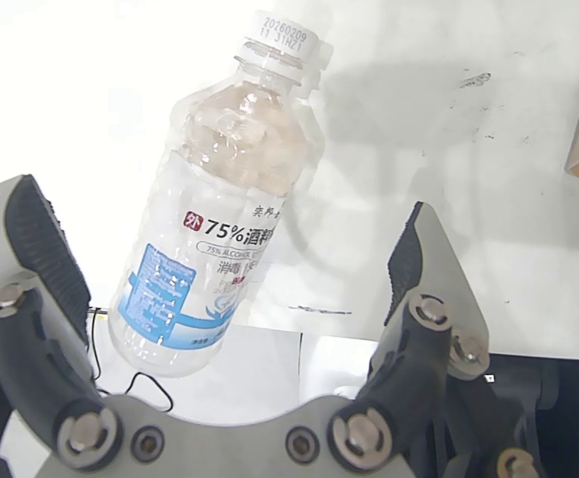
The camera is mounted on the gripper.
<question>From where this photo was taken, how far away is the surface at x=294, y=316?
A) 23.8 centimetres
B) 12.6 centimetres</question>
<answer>A) 23.8 centimetres</answer>
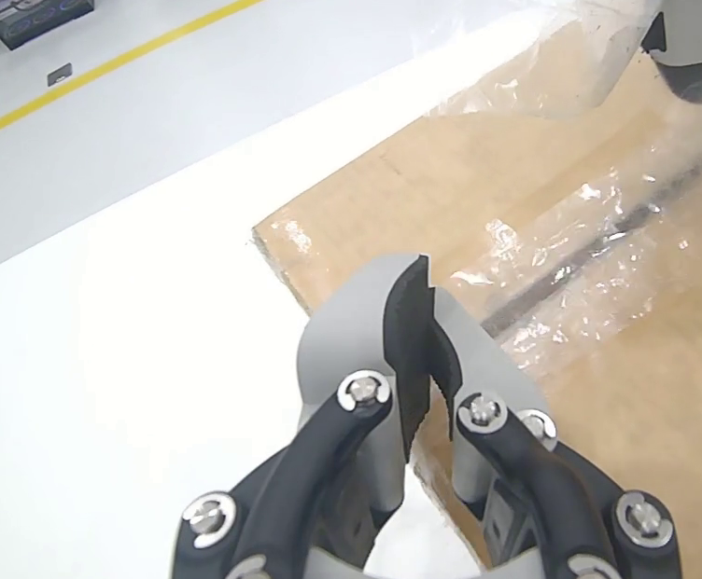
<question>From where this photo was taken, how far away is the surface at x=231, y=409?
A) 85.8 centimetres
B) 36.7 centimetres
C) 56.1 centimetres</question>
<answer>B) 36.7 centimetres</answer>
